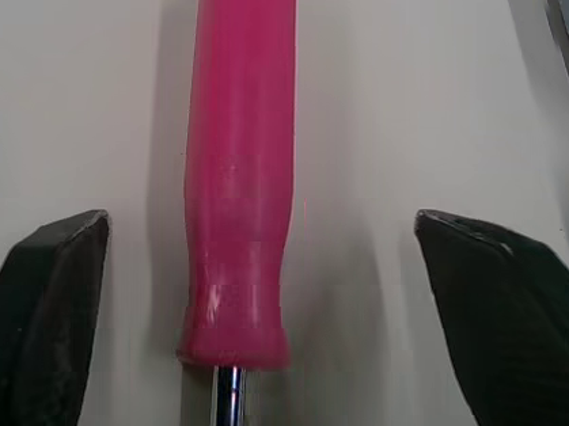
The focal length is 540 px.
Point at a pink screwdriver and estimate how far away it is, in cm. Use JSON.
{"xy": [239, 148], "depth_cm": 9.7}
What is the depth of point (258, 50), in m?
0.103
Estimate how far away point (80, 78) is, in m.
0.116
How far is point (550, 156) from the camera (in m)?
0.128
